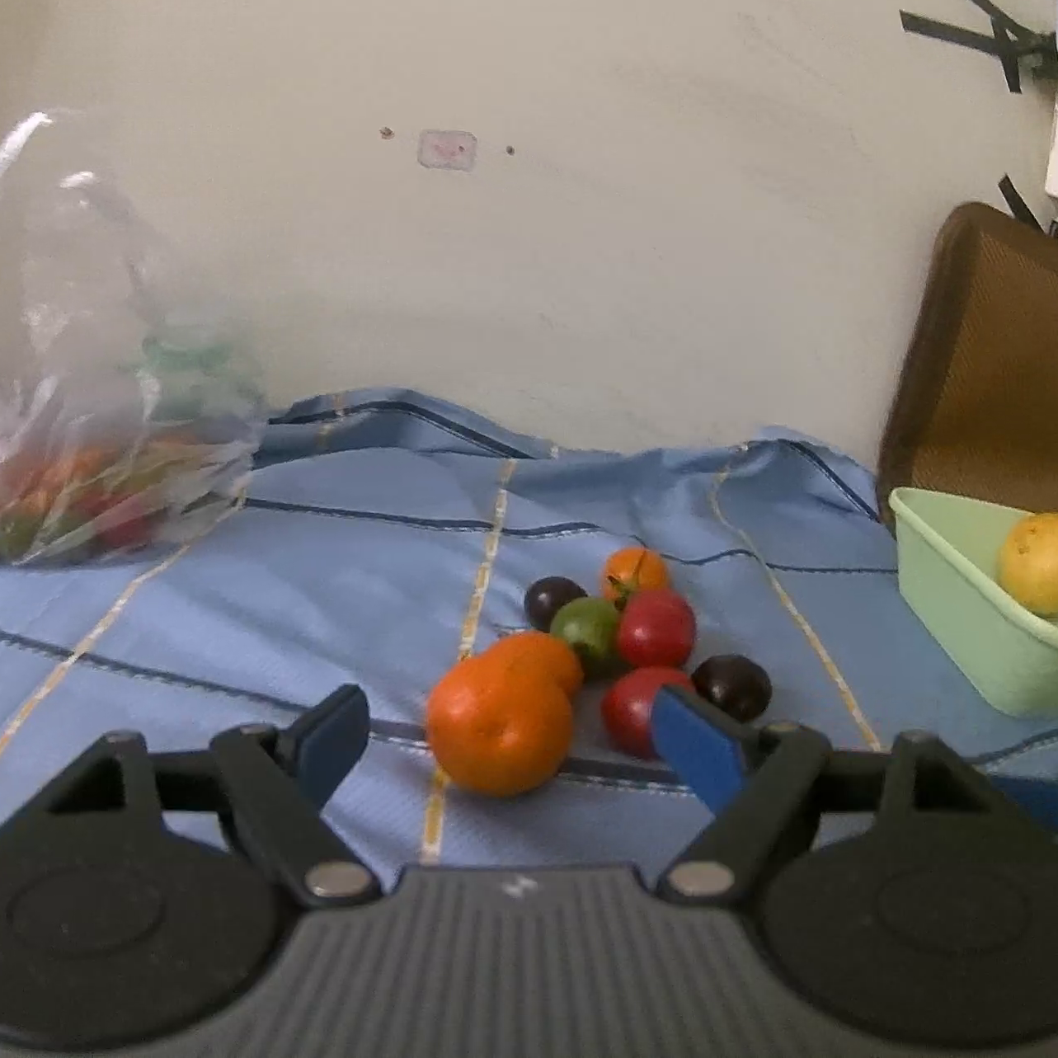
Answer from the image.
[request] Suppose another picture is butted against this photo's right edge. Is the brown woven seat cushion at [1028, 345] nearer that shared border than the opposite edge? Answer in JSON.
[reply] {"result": "yes"}
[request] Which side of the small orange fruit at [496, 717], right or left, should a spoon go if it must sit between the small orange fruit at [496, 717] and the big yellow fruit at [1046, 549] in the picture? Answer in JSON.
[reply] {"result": "right"}
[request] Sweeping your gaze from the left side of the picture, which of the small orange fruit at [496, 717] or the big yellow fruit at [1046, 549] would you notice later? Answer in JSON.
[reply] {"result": "the big yellow fruit"}
